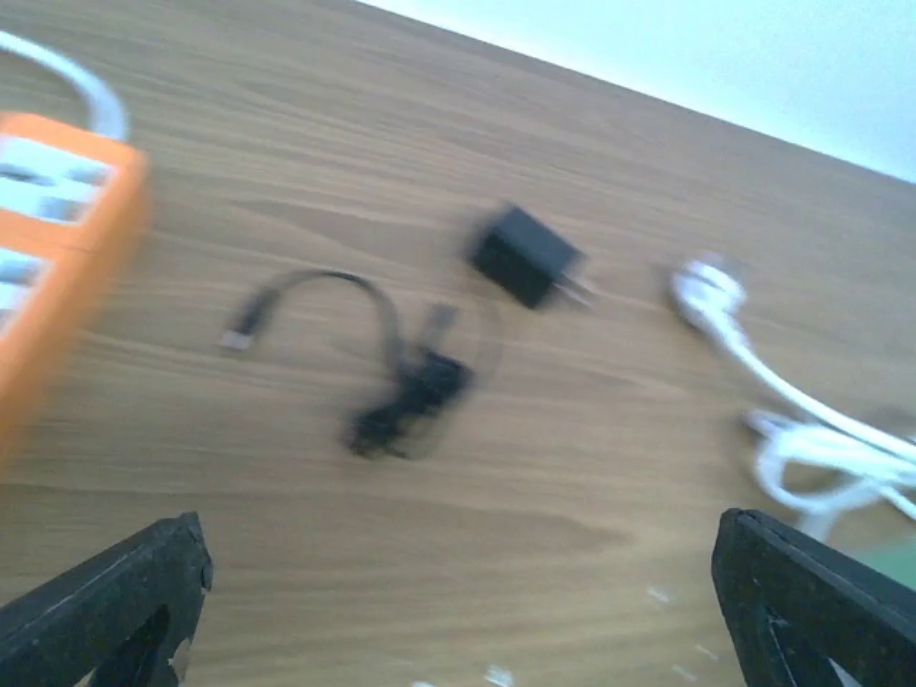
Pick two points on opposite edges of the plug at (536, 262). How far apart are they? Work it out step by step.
Real size: about 3.9 cm
Opposite edges: (513, 295), (557, 235)
Size in the image = sqrt((557 - 513)^2 + (295 - 235)^2) = 74 px
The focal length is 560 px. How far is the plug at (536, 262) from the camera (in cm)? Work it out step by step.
Depth = focal length * real size / size in the image = 560 * 3.9 / 74 = 29.5 cm
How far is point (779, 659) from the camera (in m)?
0.079
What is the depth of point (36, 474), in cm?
17.6
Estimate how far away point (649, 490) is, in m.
0.260
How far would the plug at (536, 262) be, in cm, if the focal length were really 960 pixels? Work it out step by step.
Depth = focal length * real size / size in the image = 960 * 3.9 / 74 = 50.6 cm
